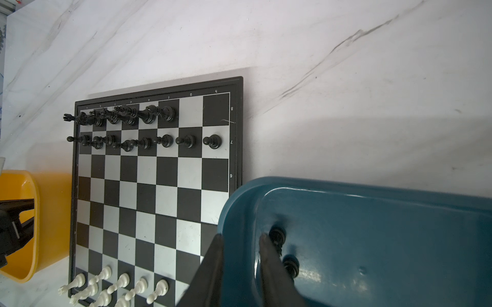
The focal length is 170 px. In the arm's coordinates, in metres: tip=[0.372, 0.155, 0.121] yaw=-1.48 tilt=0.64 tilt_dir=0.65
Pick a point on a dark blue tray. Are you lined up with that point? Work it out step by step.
Dark blue tray: at (373, 239)
Going straight down, the gripper lands at: (272, 199)
Offset right in the image ≈ 0.092 m
Offset up in the image ≈ -0.027 m
Image right, in the arm's axes = (cos(yaw), sin(yaw)) = (cos(-1.48), sin(-1.48)) = (0.091, -0.996)
Image up, in the arm's axes = (-sin(yaw), cos(yaw)) = (0.996, 0.091)
Move = offset right × image right + offset up × image up = 0.092 × (0.091, -0.996) + (-0.027) × (0.996, 0.091) = (-0.019, -0.094) m
New position = tip + move = (0.372, 0.155) + (-0.019, -0.094) = (0.353, 0.061) m
Length of the move = √((-0.019)² + (-0.094)²) = 0.096 m
Lined up (within 0.02 m)? 0.096 ≥ 0.02, so no
